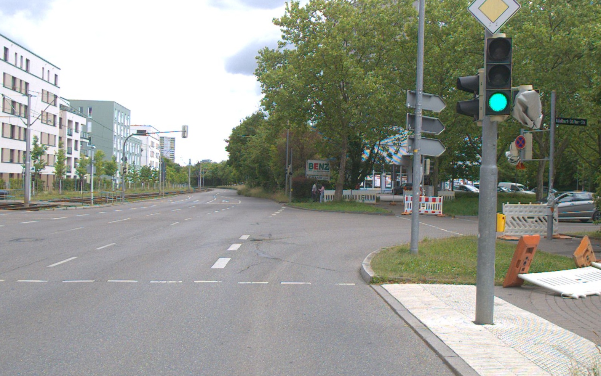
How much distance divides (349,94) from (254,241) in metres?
25.5

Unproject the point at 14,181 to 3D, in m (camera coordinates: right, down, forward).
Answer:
(-32.59, -0.72, 69.61)

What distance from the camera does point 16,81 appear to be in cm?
7681

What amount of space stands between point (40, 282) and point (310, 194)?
4341 centimetres

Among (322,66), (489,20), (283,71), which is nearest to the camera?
(489,20)

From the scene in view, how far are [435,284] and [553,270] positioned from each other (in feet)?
6.94

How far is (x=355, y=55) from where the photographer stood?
44.4 m

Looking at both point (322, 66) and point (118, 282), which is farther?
point (322, 66)

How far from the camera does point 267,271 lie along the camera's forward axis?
1118cm

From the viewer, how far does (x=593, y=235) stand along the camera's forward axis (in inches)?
418

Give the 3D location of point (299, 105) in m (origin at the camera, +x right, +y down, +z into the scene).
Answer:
(-0.08, -5.35, 41.56)

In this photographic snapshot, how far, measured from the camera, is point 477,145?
192ft

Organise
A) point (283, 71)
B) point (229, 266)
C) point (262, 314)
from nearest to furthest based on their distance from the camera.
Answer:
point (262, 314)
point (229, 266)
point (283, 71)

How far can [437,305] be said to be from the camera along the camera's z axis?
797 cm

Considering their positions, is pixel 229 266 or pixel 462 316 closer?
pixel 462 316

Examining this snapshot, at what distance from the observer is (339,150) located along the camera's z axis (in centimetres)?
4552

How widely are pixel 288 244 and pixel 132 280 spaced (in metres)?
6.76

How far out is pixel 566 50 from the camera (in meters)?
29.8

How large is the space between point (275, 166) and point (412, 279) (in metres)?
49.1

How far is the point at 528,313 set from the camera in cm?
755

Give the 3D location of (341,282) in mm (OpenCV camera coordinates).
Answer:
(667, 1461, 9976)

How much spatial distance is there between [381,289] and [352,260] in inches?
144
